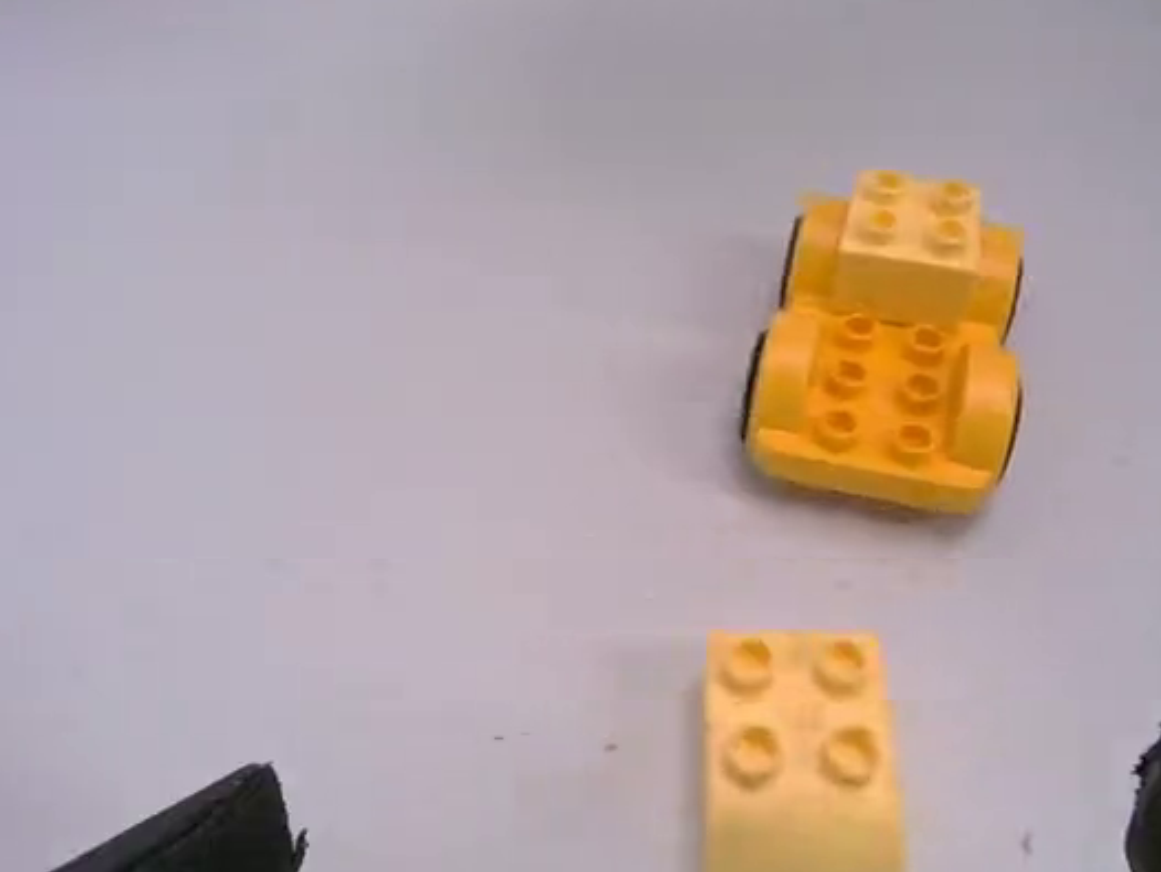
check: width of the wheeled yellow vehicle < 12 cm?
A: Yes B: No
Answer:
A
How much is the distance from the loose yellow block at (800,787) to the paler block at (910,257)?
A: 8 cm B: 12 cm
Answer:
B
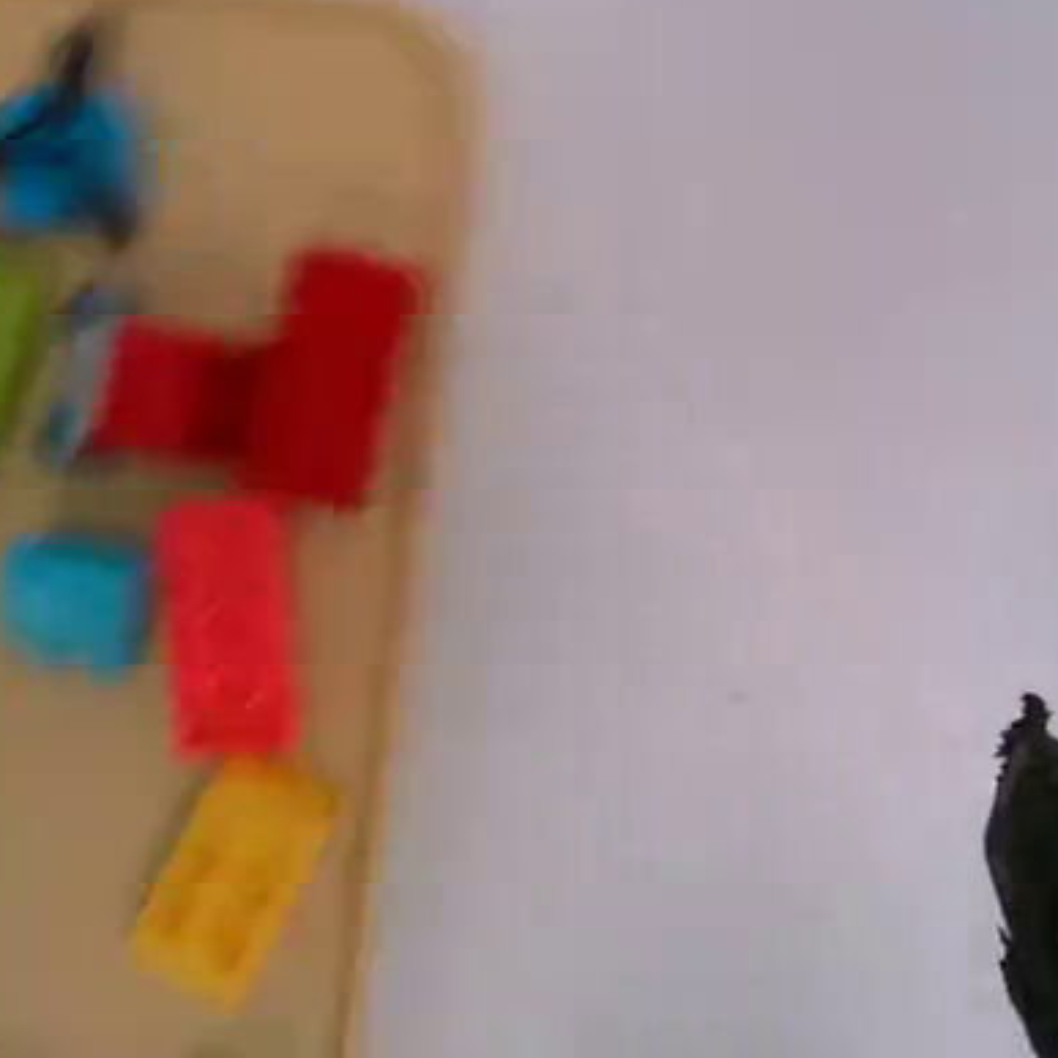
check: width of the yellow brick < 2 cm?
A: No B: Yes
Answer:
A
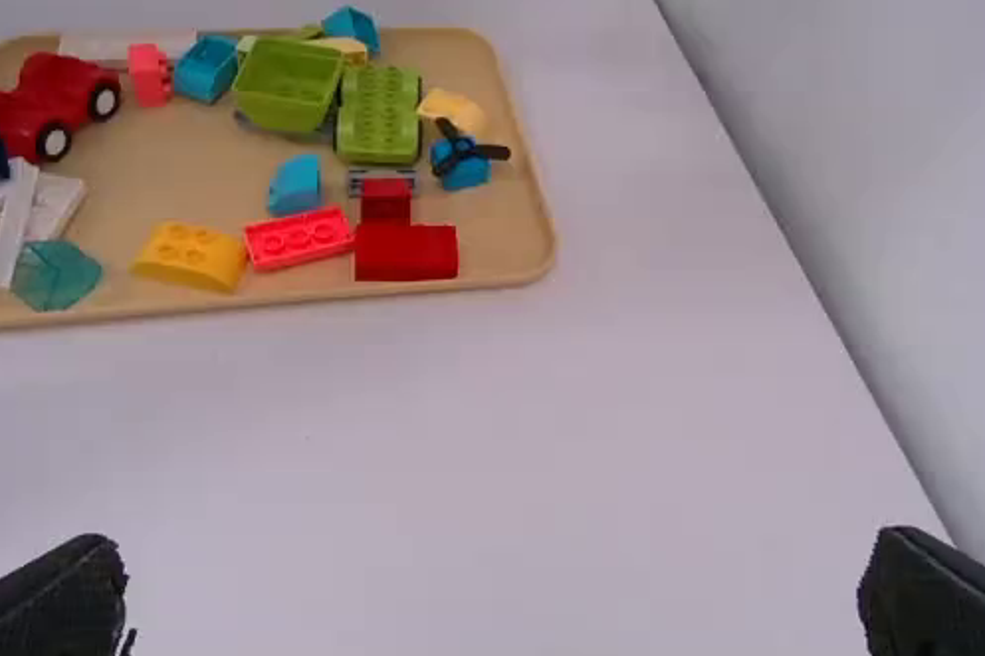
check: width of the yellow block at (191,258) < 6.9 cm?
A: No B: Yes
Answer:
B
